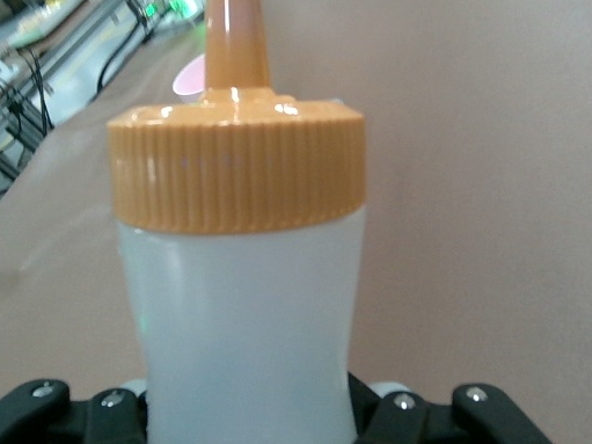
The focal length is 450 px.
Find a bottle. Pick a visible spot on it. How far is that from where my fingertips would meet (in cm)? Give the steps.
Where the fingertips would meet: pixel (274, 357), depth ≈ 16.4 cm
Bottle: pixel (240, 183), depth ≈ 7.5 cm
Forward = object depth − fingertip depth = 7.5 − 16.4 = -8.9 cm
Right of the fingertips ≈ 0.0 cm
Down from the fingertips ≈ -6.1 cm
Straight-line distance = √(forward² + right² + down²) = √((-8.9)² + 0.0² + (-6.1)²) = 10.8 cm
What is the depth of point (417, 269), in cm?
31.7
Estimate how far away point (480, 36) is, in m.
0.46
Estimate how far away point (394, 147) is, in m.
0.41
